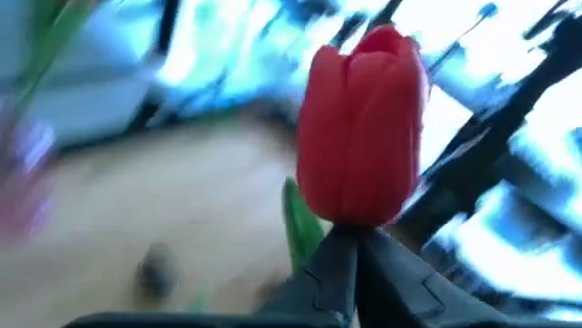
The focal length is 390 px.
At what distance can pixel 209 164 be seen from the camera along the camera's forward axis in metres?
0.59

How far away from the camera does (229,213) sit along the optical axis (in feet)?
1.75

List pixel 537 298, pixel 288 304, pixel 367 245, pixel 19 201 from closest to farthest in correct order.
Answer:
pixel 288 304
pixel 367 245
pixel 19 201
pixel 537 298

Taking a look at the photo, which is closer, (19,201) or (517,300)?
(19,201)

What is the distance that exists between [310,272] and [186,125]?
1.944 feet

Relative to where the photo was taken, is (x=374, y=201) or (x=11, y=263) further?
(x=11, y=263)

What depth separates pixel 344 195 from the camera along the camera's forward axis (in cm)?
9.7

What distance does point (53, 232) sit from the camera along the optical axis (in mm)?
413

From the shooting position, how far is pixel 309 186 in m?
0.10

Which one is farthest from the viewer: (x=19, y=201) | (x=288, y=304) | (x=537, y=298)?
(x=537, y=298)

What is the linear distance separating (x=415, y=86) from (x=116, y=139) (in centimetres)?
53.1

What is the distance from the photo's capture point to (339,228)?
10.0 centimetres

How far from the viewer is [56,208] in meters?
0.44

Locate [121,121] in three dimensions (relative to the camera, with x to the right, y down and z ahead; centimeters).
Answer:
(-24.8, -6.2, 58.8)

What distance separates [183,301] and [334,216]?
359 mm

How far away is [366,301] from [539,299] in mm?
587

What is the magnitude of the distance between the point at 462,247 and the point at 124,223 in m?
0.52

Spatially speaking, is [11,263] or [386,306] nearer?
[386,306]

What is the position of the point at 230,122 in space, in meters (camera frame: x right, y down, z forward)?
(-0.104, -0.071, 0.690)

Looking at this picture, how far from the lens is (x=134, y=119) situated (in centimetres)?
59.2

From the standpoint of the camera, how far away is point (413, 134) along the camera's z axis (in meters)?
0.09

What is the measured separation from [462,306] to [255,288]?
42.0 centimetres

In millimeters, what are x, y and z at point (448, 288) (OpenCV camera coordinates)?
(28, 22, 67)
